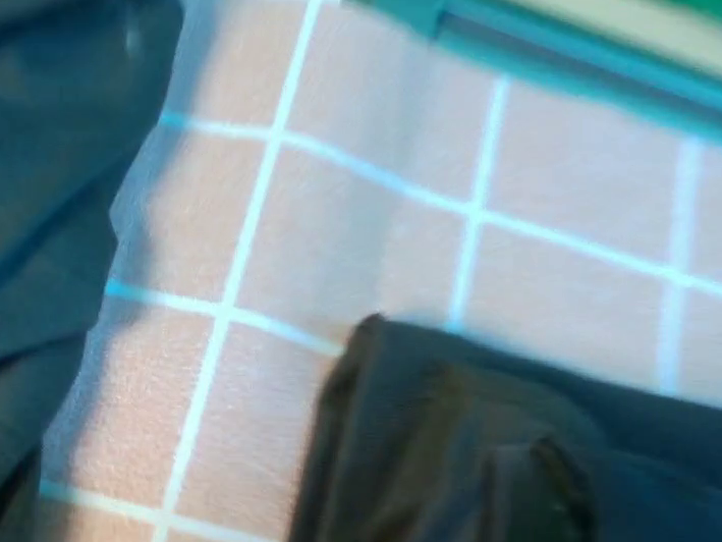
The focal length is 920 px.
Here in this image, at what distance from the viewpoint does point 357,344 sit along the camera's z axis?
17.8 cm

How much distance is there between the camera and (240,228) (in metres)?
0.18

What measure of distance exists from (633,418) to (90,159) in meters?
0.12

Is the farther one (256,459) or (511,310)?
(511,310)

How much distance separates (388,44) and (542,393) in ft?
0.26

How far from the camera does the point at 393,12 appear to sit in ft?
0.66

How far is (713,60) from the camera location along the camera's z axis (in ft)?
0.76

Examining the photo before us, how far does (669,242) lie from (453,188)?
53 millimetres

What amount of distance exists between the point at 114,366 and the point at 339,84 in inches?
2.91

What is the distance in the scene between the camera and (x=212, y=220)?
18.2 centimetres

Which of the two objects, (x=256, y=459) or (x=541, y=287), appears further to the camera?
(x=541, y=287)

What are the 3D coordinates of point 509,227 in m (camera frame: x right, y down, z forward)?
(0.033, -0.009, 0.204)

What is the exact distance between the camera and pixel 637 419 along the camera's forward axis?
186 mm

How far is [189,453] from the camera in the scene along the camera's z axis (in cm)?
16.7

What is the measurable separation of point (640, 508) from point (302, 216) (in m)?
0.09

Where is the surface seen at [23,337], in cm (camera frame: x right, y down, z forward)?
(-6.0, 1.2, 16.1)

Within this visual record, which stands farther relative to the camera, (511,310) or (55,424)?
(511,310)

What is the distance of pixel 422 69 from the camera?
7.89 inches

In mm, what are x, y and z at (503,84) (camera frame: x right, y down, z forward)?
(32, -43, 212)

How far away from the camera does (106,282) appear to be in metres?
0.17
